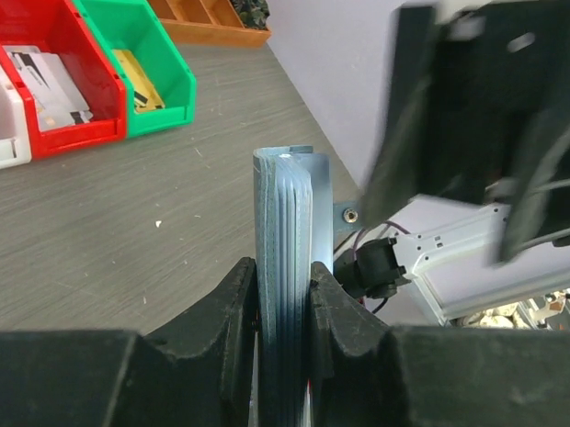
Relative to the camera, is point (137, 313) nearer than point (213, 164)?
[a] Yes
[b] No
a
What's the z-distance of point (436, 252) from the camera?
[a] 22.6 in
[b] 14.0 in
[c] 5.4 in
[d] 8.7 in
a
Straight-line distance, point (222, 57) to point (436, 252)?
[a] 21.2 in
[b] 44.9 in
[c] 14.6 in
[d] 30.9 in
a
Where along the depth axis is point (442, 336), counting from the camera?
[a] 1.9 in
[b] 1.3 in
b
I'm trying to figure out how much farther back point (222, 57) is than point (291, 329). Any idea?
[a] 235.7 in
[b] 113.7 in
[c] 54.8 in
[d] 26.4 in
d
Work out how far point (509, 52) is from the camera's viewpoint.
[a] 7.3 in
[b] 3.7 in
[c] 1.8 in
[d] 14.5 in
a
